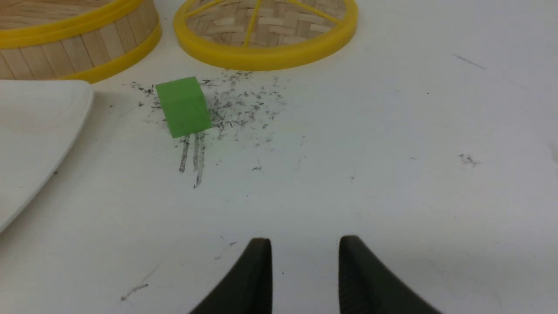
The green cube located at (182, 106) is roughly 3.6 centimeters across.
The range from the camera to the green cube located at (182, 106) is 32.5 centimeters.
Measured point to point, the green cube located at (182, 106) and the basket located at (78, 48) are 14.8 centimeters apart.
